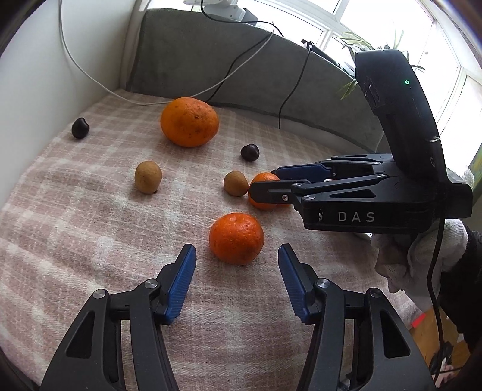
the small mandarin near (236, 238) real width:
4 centimetres
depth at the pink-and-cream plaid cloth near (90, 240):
10 centimetres
